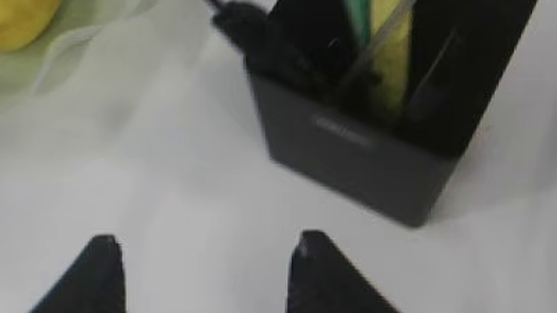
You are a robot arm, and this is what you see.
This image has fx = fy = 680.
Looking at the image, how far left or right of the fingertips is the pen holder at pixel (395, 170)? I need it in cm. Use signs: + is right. 6.8
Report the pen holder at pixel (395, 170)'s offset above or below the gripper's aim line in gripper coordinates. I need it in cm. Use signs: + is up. -4.3
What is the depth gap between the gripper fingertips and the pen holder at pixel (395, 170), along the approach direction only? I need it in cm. 10.4
